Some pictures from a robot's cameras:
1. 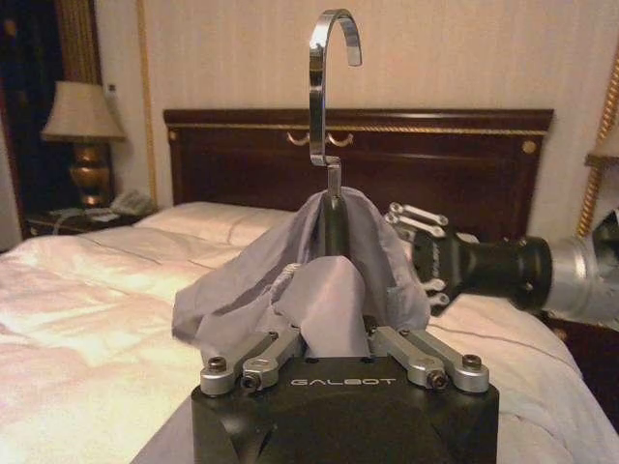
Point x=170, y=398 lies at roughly 0.69 meters from the camera.
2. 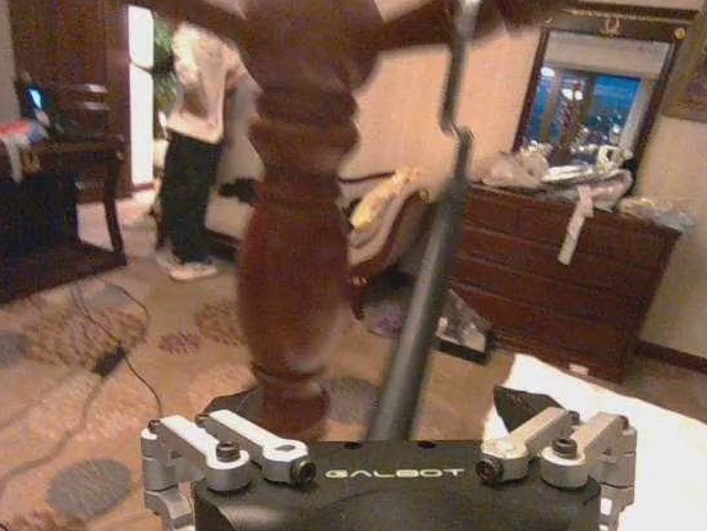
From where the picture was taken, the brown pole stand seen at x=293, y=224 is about 0.33 meters away.
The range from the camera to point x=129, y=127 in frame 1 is 2.46 meters.
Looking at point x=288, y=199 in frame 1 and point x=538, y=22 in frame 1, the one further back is point x=288, y=199 in frame 1.
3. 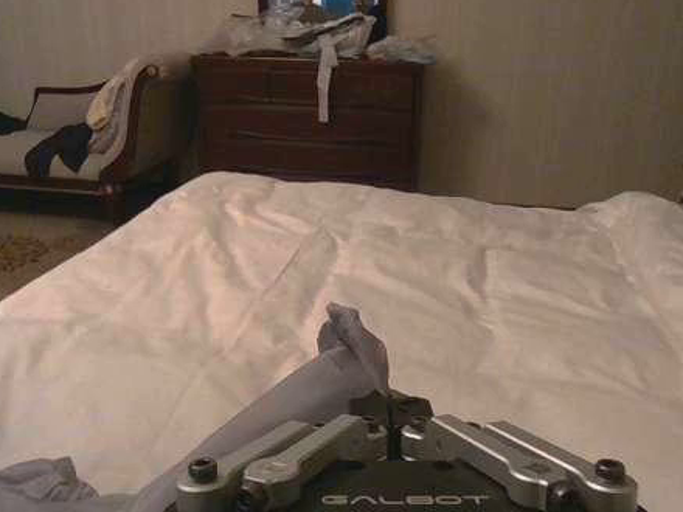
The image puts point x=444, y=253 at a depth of 1.23 meters.
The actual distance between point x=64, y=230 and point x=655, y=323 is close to 3.05 meters.
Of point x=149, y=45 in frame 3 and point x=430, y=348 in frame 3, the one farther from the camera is point x=149, y=45 in frame 3.
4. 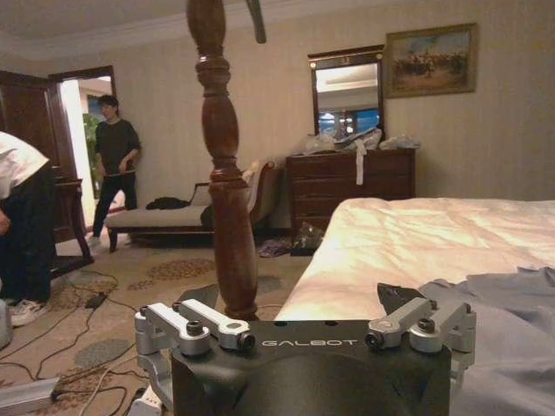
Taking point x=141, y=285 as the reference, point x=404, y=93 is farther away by 0.85 meters.
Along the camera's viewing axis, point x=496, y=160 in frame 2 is 2.84 meters out.
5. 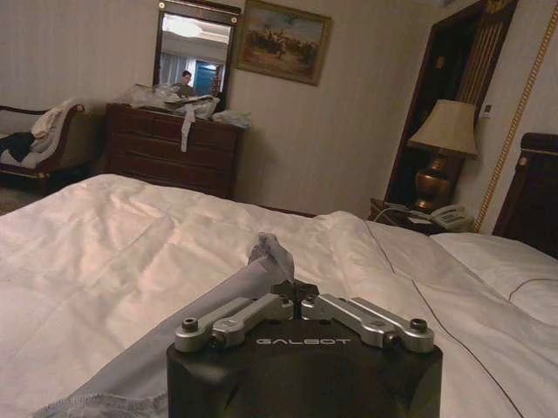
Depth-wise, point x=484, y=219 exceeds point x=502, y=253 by 0.66 meters.
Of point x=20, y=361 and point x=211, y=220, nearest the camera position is point x=20, y=361.
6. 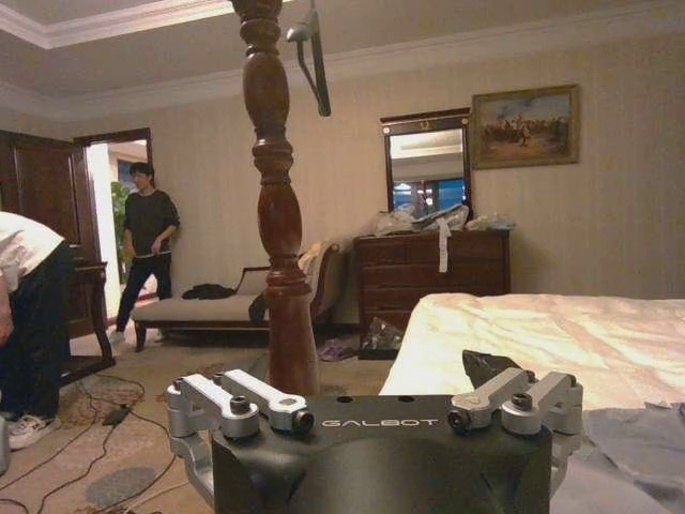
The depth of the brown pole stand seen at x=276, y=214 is 0.76 meters.
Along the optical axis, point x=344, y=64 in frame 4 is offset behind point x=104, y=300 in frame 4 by 1.15 meters.
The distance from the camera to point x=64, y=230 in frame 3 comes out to 3.25 meters.
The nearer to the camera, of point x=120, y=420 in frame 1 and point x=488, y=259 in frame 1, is point x=488, y=259 in frame 1.
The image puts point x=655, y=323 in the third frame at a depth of 0.93 meters.
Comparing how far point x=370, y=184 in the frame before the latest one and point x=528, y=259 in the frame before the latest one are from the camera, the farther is point x=370, y=184 in the frame before the latest one.
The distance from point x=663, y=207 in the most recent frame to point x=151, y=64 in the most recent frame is 4.48 meters.
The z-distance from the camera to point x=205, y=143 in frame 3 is 3.26 meters.
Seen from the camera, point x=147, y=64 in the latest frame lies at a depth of 3.72 meters.
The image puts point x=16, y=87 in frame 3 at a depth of 3.88 meters.
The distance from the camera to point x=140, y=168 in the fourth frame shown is 4.34 meters.
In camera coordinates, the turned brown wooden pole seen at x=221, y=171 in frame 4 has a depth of 0.77 meters.
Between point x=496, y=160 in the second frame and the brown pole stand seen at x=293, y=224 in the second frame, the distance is 2.71 meters.
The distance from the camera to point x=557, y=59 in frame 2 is 2.93 meters.
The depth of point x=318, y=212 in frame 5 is 3.77 meters.
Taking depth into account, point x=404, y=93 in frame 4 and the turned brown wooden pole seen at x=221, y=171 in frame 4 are 3.25 meters apart.
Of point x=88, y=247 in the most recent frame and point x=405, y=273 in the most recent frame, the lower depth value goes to point x=405, y=273 in the most recent frame.
